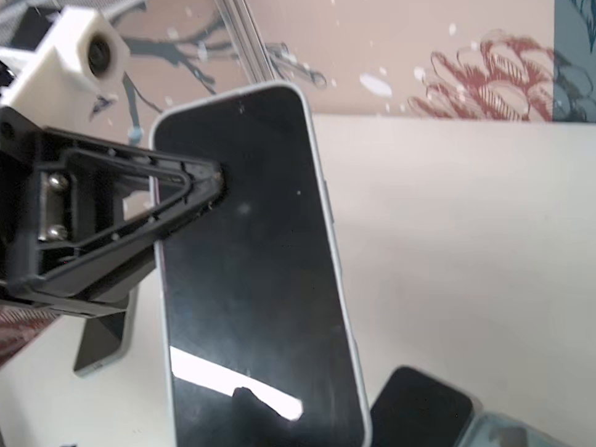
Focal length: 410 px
The camera is separated from the spot at pixel [163, 252] by 6.9 inches.
The direct distance between the spot at pixel [55, 146] and the spot at pixel [227, 345] works out to 4.2 inches.
Depth-wise, of the spot at pixel [270, 5] and the spot at pixel [227, 345], the nearer is the spot at pixel [227, 345].
The distance from the camera to the spot at pixel [229, 296] comes out to 6.5 inches.
The spot at pixel [241, 410] is at a depth of 6.0 inches.
